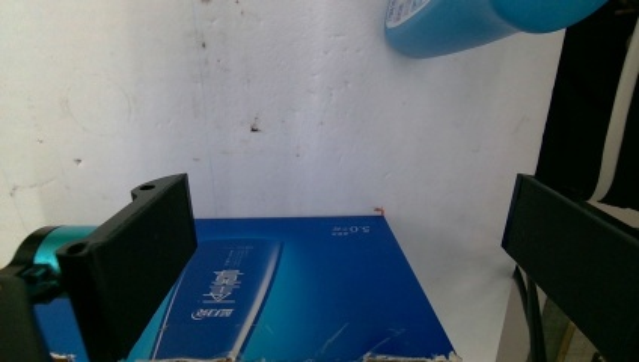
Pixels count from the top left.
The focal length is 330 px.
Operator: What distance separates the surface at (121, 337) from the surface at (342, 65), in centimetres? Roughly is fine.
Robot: 24 centimetres.
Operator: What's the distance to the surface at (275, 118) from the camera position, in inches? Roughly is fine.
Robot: 11 inches.
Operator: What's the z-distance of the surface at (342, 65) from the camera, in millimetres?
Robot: 267 millimetres.
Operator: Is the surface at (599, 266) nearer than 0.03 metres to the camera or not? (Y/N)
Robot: N.
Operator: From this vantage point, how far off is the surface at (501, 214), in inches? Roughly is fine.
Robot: 12 inches.
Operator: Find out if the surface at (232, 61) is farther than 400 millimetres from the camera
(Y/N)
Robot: N.
